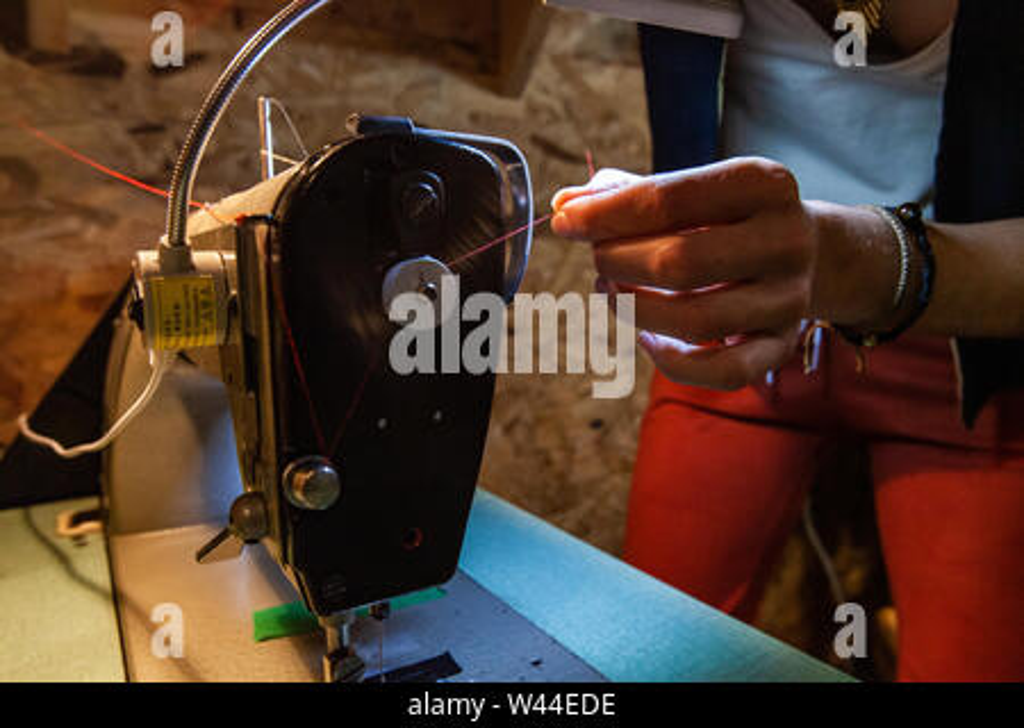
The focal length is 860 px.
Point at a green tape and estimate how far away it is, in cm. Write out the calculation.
Position in the image: (308, 622)
Endpoints: (253, 626), (444, 592)
Size in the image = sqrt((444 - 253)**2 + (626 - 592)**2) = 194 px
Physical size ~ 11.1 cm
Depth = focal length * physical size / size in the image = 860 * 11.1 / 194 = 49.2 cm
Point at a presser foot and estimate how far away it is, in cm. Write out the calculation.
Position in the image: (340, 649)
Endpoints: (337, 613), (344, 681)
Size in the image = sqrt((344 - 337)**2 + (681 - 613)**2) = 68 px
Physical size ~ 3.3 cm
Depth = focal length * physical size / size in the image = 860 * 3.3 / 68 = 41.7 cm
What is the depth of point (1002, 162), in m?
0.56
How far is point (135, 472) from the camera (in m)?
0.58
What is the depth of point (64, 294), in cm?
71.8
